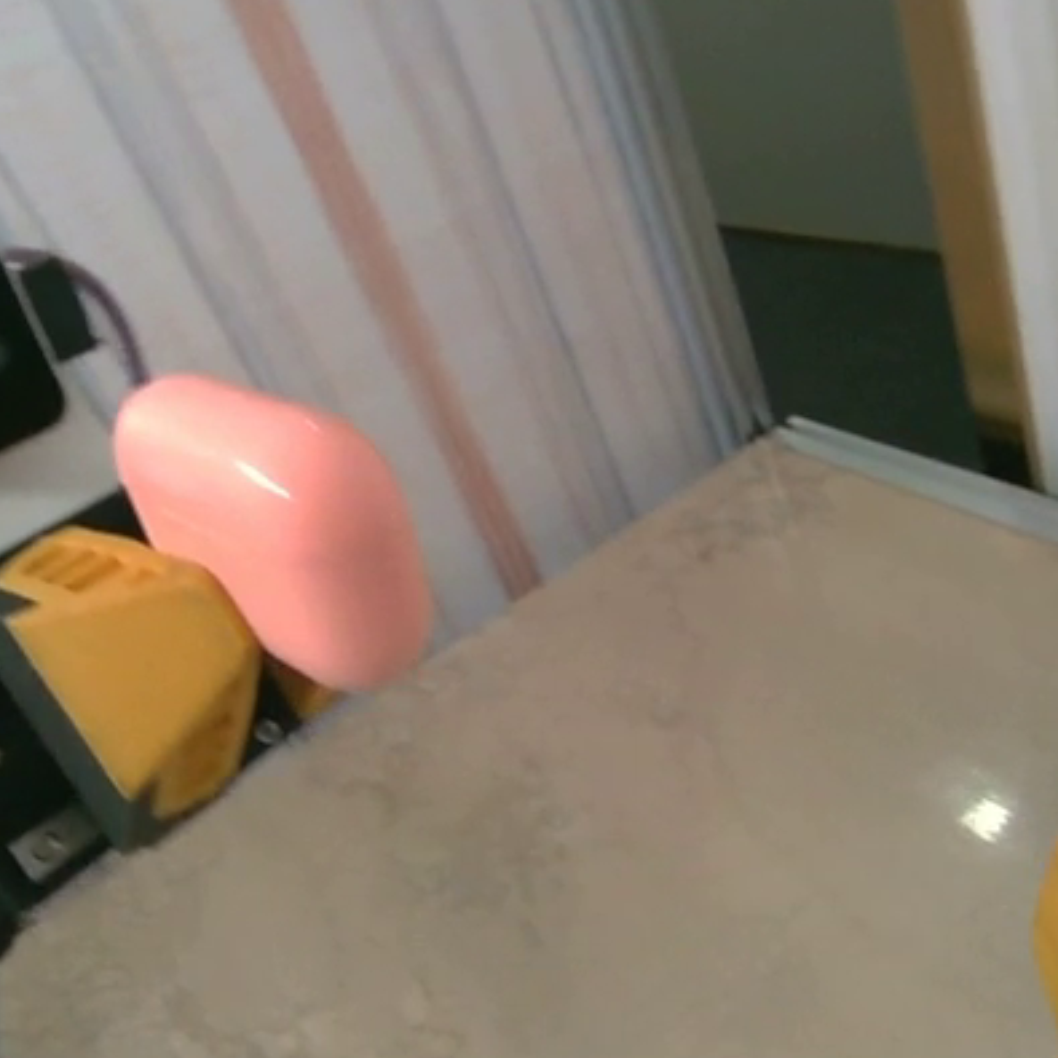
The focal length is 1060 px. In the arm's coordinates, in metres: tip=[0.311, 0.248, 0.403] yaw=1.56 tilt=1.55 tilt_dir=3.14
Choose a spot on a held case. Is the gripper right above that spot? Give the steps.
Held case: pixel (277, 526)
Where the gripper would land: below the image
Error right in the image ≈ -0.028 m
Error up in the image ≈ 0.055 m
Image right, in the arm's axes = (cos(yaw), sin(yaw)) = (cos(1.56), sin(1.56)) = (0.011, 1.000)
Image up, in the arm's axes = (-sin(yaw), cos(yaw)) = (-1.000, 0.011)
Move = error right × image right + error up × image up = -0.028 × (0.011, 1.000) + 0.055 × (-1.000, 0.011) = (-0.055, -0.027) m
Goal = tip + move = (0.311, 0.248) + (-0.055, -0.027) = (0.256, 0.221) m
Length of the move = √((-0.055)² + (-0.027)²) = 0.061 m
Lined up (within 0.02 m)? 0.061 ≥ 0.02, so no
